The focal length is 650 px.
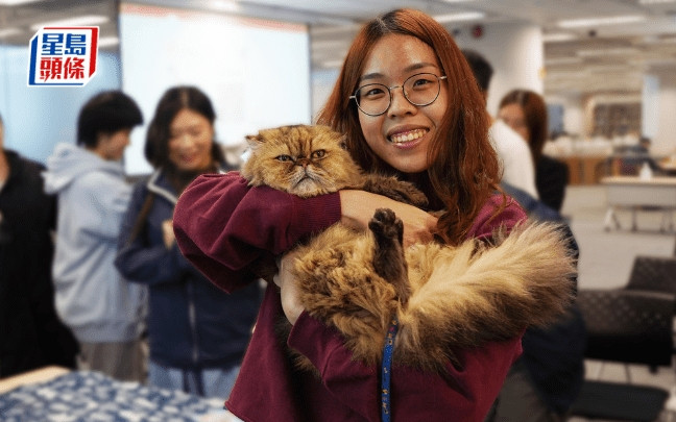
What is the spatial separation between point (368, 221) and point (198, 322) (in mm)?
1762

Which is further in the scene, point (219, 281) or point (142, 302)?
point (142, 302)

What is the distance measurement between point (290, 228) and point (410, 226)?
0.21 meters

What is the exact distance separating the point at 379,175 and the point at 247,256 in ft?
1.05

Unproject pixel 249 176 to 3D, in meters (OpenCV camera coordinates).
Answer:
(-0.17, -0.07, 1.22)

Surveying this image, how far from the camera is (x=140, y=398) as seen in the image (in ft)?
7.82

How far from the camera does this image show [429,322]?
3.16 ft

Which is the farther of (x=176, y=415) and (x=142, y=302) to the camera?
(x=142, y=302)

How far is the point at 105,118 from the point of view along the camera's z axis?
323 centimetres

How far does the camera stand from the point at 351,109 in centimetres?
134

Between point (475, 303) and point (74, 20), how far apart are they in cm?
117

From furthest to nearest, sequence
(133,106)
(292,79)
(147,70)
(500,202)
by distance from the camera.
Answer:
(292,79), (147,70), (133,106), (500,202)

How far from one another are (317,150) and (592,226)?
11.2 metres

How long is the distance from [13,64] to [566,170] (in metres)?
3.12

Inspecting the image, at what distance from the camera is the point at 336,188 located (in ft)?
3.91

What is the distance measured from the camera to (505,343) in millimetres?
1009

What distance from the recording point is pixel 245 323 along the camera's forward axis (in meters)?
2.80

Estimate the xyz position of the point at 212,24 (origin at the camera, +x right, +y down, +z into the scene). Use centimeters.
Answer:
(-122, -181, 626)

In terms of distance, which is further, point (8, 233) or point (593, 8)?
point (593, 8)

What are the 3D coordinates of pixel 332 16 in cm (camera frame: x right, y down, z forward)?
(-8, -257, 851)

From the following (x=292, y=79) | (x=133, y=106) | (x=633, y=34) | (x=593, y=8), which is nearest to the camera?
(x=133, y=106)

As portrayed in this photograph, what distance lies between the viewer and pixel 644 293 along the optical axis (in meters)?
3.29

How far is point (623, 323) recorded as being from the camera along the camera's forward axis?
10.7ft
